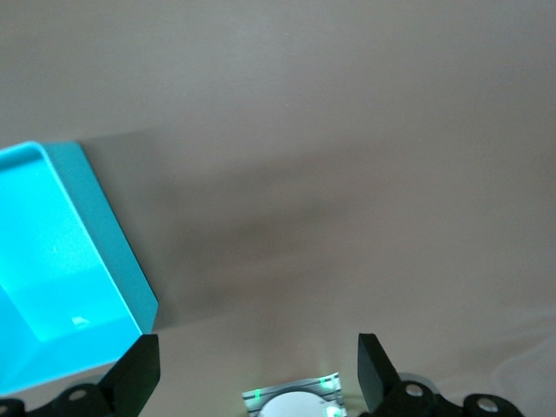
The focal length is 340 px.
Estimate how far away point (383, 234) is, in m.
0.58
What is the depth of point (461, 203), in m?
0.57
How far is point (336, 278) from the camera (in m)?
0.60
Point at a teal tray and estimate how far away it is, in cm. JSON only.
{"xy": [78, 301], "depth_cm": 57.1}
